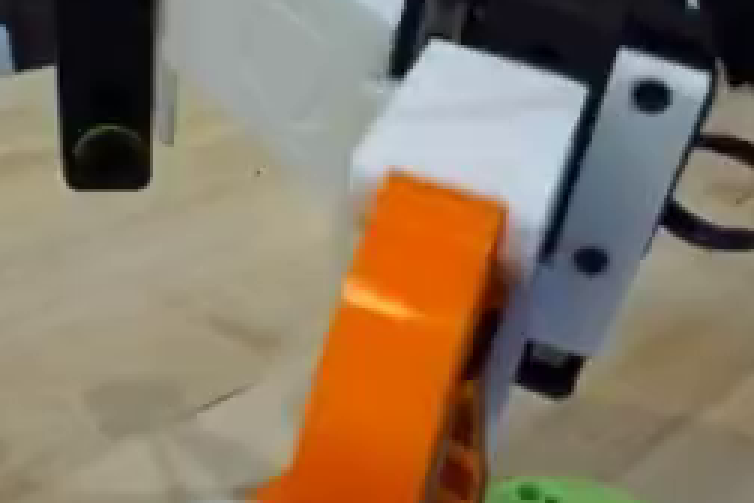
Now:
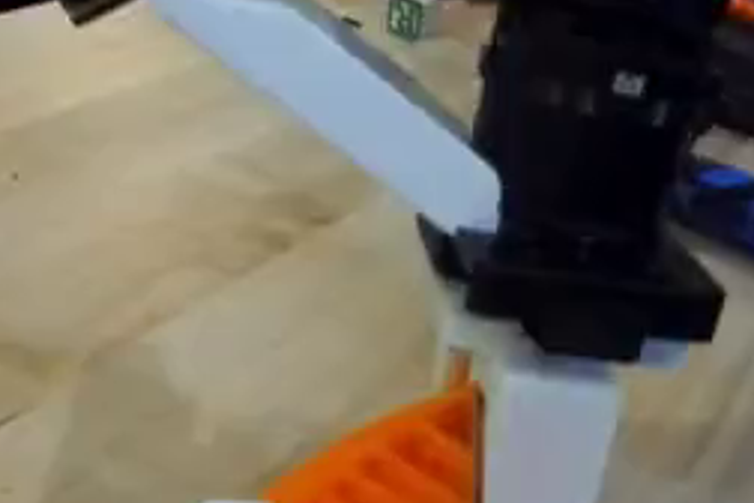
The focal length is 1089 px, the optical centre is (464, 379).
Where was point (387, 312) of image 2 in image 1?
hidden
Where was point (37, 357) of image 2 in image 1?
[268, 338]
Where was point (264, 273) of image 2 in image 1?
hidden
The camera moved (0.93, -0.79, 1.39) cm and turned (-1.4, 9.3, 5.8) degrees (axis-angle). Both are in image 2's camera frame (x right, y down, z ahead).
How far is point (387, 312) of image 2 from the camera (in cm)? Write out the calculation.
Same point in image 1: hidden, so can't triangulate
Depth by eye ≈ 51.5 cm
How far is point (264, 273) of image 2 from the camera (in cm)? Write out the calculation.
Same point in image 1: hidden, so can't triangulate
Depth by eye ≈ 52.3 cm
